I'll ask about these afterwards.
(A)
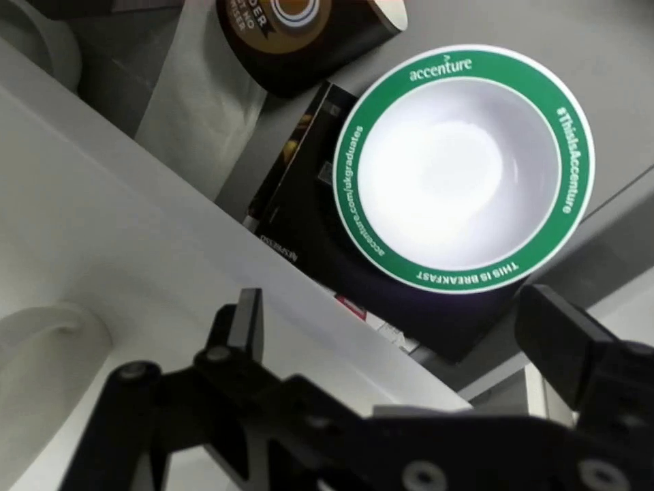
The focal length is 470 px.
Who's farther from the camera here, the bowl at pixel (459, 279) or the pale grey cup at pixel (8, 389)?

From the camera's viewpoint, the farther of the bowl at pixel (459, 279) and the pale grey cup at pixel (8, 389) is the bowl.

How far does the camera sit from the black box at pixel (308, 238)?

Relative to the camera, the black box at pixel (308, 238) sits at a depth of 15.9 in.

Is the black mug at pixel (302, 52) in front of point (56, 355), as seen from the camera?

No.

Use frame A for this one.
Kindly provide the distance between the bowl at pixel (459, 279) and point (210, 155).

The direct distance between the bowl at pixel (459, 279) and point (210, 155) works out to 9.2 in.

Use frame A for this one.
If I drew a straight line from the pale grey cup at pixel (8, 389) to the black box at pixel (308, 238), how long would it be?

The distance of the pale grey cup at pixel (8, 389) from the black box at pixel (308, 238) is about 9.7 in.

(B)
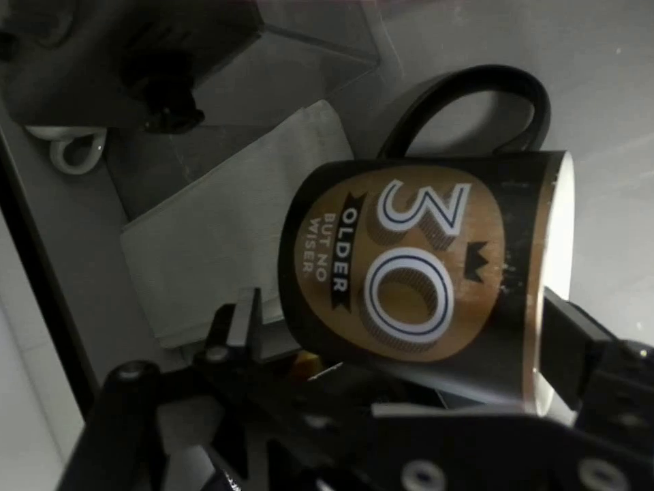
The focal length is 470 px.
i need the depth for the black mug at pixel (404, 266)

Seen from the camera, the black mug at pixel (404, 266) lies at a depth of 5.9 in.

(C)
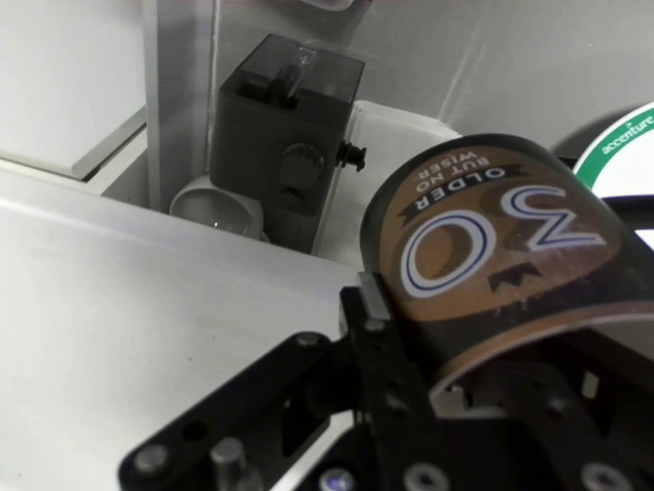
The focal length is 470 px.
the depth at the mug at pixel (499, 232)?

The distance between the lens and the mug at pixel (499, 232) is 5.1 in.

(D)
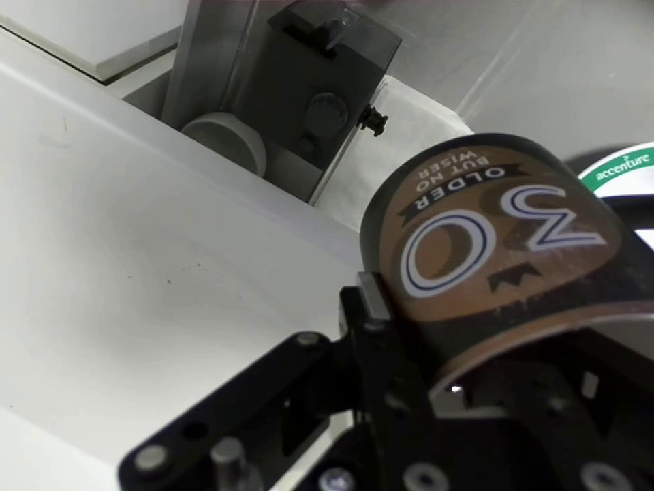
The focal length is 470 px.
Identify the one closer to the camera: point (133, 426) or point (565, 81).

Comparing point (133, 426) and point (565, 81), the smaller distance from the camera belongs to point (565, 81).

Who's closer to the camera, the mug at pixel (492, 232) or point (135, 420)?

Depth-wise, of the mug at pixel (492, 232) and point (135, 420), the nearer is the mug at pixel (492, 232).

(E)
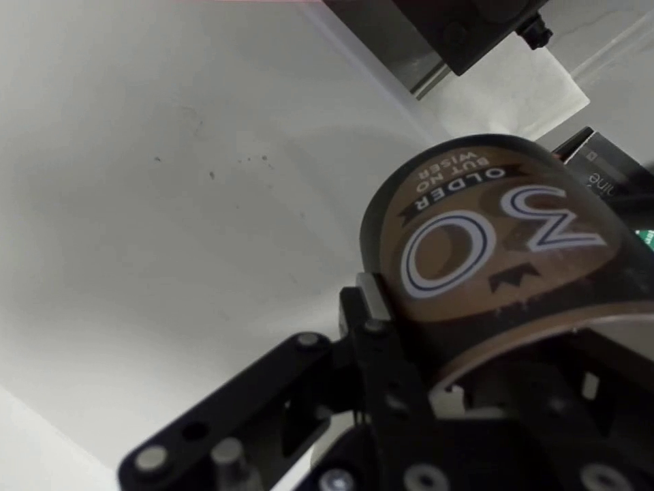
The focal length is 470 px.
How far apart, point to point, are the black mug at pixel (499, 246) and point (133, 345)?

Taking depth into account, the black mug at pixel (499, 246) and point (133, 345) are 15.2 in apart.

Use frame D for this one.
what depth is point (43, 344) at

In camera coordinates, point (43, 344) has a depth of 20.2 in.

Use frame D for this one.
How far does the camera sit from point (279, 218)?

Point (279, 218) appears at a camera distance of 12.8 in.

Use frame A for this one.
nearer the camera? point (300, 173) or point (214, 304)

Out of point (300, 173) and point (214, 304), closest to the camera is point (214, 304).

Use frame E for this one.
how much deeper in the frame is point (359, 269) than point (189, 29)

From the camera, point (359, 269) is more distant than point (189, 29) by 2.1 in.

